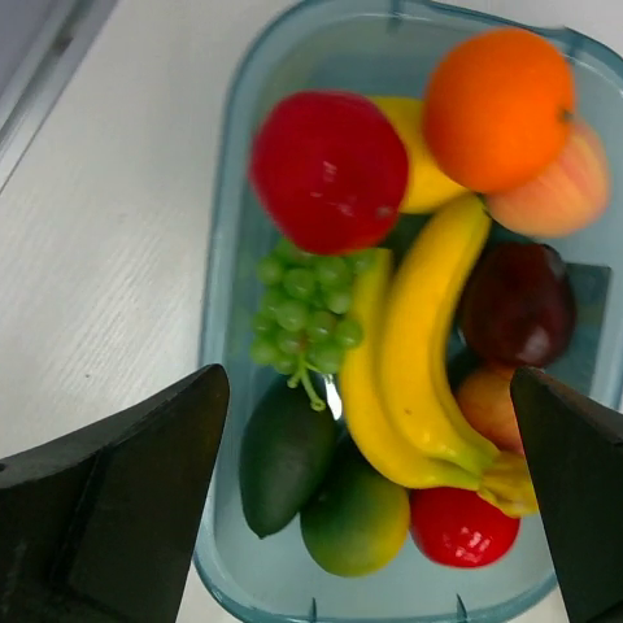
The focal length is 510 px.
Query: Would you agree or disagree with calling it a mistake to say the round orange toy fruit at x=500, y=94 is right of the gripper from the camera's view?
Result: disagree
Query: Scanning the photo from the right edge inward, does the yellow fruit at x=431, y=187 show up earlier than the peach at x=563, y=200?
Result: no
Query: Measuring the peach at x=563, y=200's sideways offset from the gripper along the camera's left-to-right axis, is it positive or negative?
Result: positive
Query: To get farther from the round orange toy fruit at x=500, y=94, which way should the gripper slide sideways in the camera's view, right or left?
Result: left
